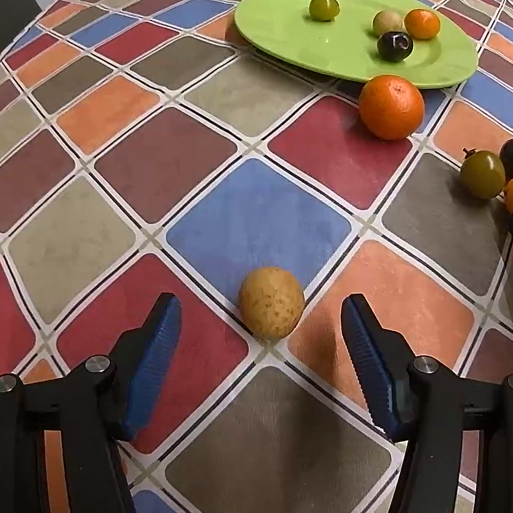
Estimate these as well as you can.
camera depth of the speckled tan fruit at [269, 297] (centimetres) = 12.1
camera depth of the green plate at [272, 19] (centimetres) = 26.7
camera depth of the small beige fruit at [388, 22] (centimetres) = 24.4
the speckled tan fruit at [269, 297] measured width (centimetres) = 2.5
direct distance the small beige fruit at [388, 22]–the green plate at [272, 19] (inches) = 4.1
